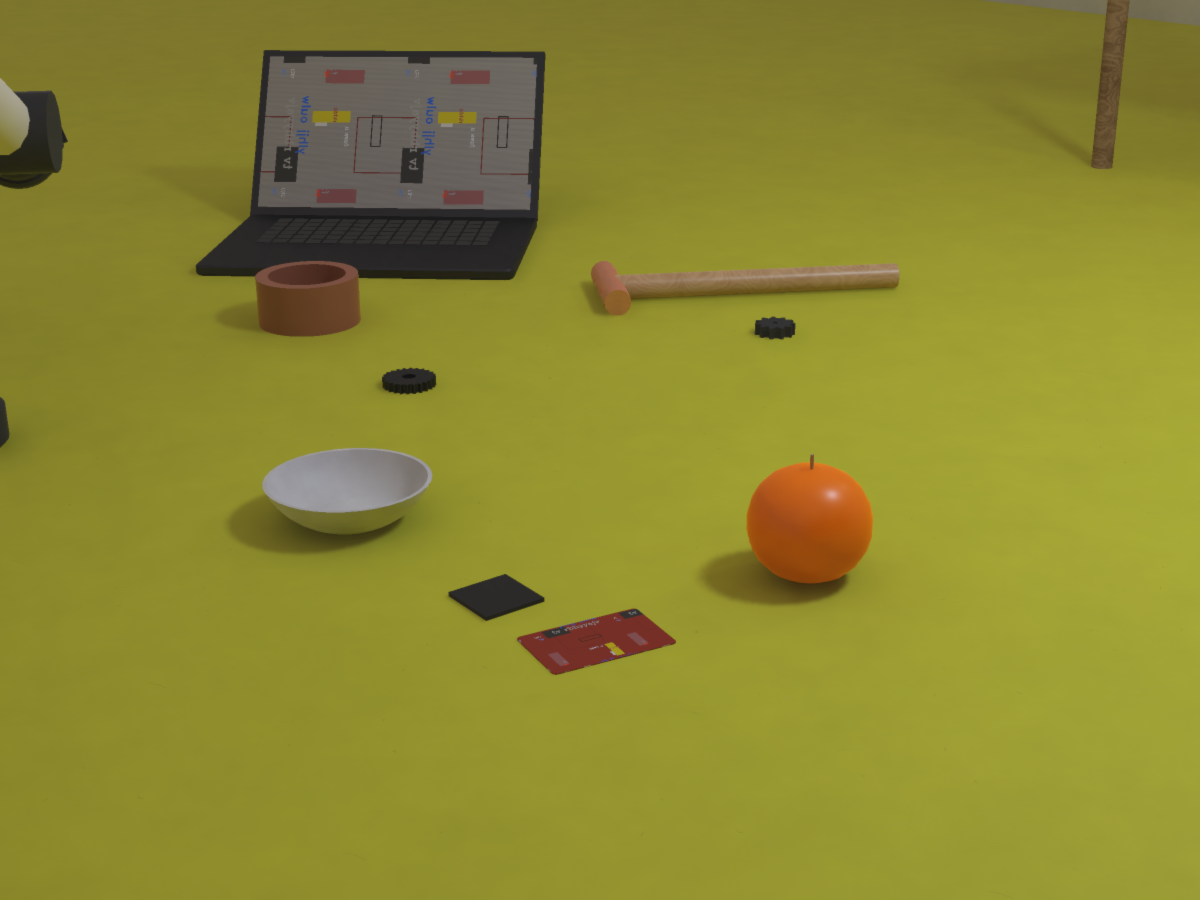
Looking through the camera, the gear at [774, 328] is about 1.6 m away.
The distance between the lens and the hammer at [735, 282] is 1.8 m.
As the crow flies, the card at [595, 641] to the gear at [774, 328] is 0.6 m.
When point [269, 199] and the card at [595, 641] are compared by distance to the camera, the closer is the card at [595, 641].
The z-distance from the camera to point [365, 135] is 2.1 m.
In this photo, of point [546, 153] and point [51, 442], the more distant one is point [546, 153].
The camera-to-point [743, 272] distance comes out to 1.8 m.
